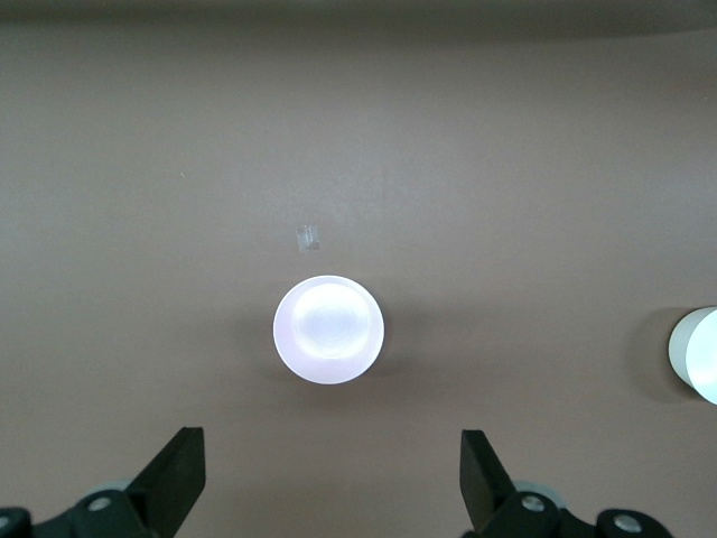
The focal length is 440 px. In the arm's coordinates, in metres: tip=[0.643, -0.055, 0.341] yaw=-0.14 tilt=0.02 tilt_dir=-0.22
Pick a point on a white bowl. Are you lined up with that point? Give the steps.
White bowl: pixel (327, 319)
Where the gripper would land: (349, 300)
Error right in the picture ≈ -0.026 m
Error up in the picture ≈ -0.022 m
Picture right, in the arm's axes = (cos(yaw), sin(yaw)) = (cos(-0.14), sin(-0.14)) = (0.990, -0.140)
Picture up, in the arm's axes = (-sin(yaw), cos(yaw)) = (0.140, 0.990)
Move = error right * picture right + error up * picture up = -0.026 * (0.990, -0.140) + (-0.022) * (0.140, 0.990) = (-0.029, -0.018) m
Target = tip + move = (0.643, -0.055) + (-0.029, -0.018) = (0.614, -0.073) m
Distance to move = sqrt((-0.029)^2 + (-0.018)^2) = 0.034 m
Lined up (within 0.02 m)? 0.034 >= 0.02, so no
